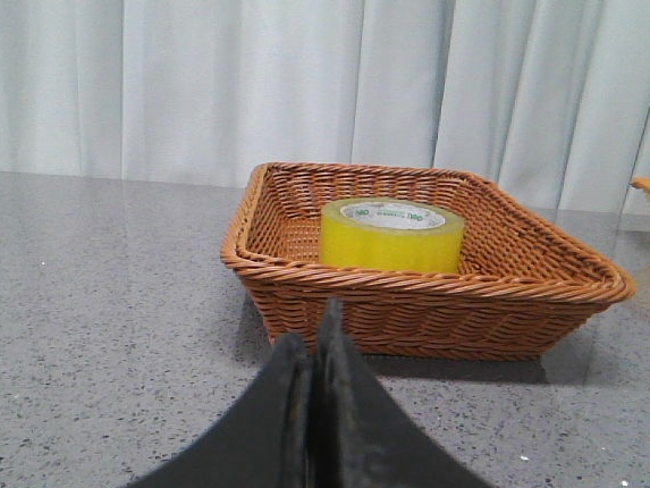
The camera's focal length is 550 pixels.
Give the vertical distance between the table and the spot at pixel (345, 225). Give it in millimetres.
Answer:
65 millimeters
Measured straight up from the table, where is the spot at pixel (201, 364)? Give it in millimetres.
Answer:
0 millimeters
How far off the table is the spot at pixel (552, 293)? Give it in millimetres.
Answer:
64 millimeters
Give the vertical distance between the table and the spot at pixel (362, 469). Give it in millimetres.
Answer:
125 millimeters
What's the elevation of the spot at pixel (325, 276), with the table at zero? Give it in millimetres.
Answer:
66 millimeters
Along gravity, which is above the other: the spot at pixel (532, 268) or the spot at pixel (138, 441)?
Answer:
the spot at pixel (532, 268)
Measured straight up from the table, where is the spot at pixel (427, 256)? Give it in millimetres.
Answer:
49 millimeters
